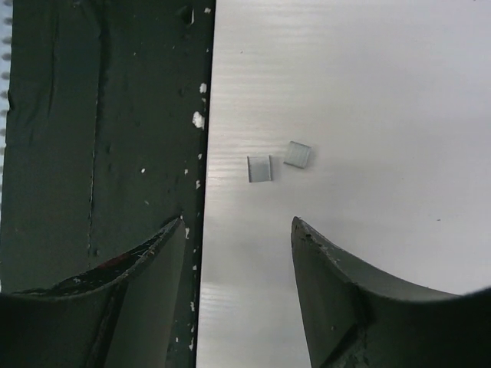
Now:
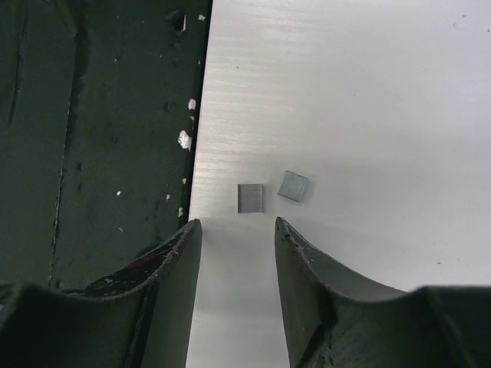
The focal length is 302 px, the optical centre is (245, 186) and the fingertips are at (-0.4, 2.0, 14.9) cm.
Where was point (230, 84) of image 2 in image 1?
[236, 68]
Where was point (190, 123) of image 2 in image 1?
[202, 104]
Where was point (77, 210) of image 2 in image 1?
[109, 187]
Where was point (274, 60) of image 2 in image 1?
[275, 44]
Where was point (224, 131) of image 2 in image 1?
[233, 110]
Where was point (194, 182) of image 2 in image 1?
[208, 157]
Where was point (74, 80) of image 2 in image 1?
[100, 74]
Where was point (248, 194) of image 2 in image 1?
[257, 165]
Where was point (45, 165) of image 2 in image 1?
[80, 149]
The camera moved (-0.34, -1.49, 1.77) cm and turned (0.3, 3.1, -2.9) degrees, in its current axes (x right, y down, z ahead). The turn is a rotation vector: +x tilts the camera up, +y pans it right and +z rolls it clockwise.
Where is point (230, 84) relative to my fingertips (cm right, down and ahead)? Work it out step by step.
In image 1: (236, 68)
Lens distortion: small
Without the rotation = (236, 68) rotated by (-0.3, -3.1, 2.9) degrees = (226, 69)
Shift in y = 69 - 84 = -15 px
Pixels from centre = 69 - 186 = -117 px
Depth = (focal length * move down - pixels from centre * move ahead) / shift = (302 * (-1.49) - (-117) * 1.77) / (-15) = (-449.98 - (-207.09)) / (-15) = -242.89 / (-15) = 16.2 cm
Right of the camera = (x - centre x) * depth / focal length = (230 - 245) * 16.2 / 302 = -0.8 cm
Down from the camera = (y - centre y) * depth / focal length = (84 - 186) * 16.2 / 302 = -5.5 cm
Offset = (right, down, depth) - fingertips = (-0.8, -5.5, 16.2) - (-0.4, 2.0, 14.9) = (-0.4, -7.5, 1.3) cm
Between the fingers? no
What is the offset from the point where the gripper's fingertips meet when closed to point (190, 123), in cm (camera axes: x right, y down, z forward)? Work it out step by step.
In image 1: (202, 104)
Lens distortion: small
Without the rotation = (202, 104) rotated by (-0.3, -3.1, 2.9) degrees = (189, 102)
Shift in y = 102 - 123 = -21 px
Pixels from centre = 102 - 186 = -84 px
Depth = (focal length * move down - pixels from centre * move ahead) / shift = (302 * (-1.49) - (-84) * 1.77) / (-21) = (-449.98 - (-148.68)) / (-21) = -301.3 / (-21) = 14.3 cm
Right of the camera = (x - centre x) * depth / focal length = (190 - 245) * 14.3 / 302 = -2.6 cm
Down from the camera = (y - centre y) * depth / focal length = (123 - 186) * 14.3 / 302 = -3.0 cm
Offset = (right, down, depth) - fingertips = (-2.6, -3.0, 14.3) - (-0.4, 2.0, 14.9) = (-2.2, -5.0, -0.6) cm
Between the fingers? no
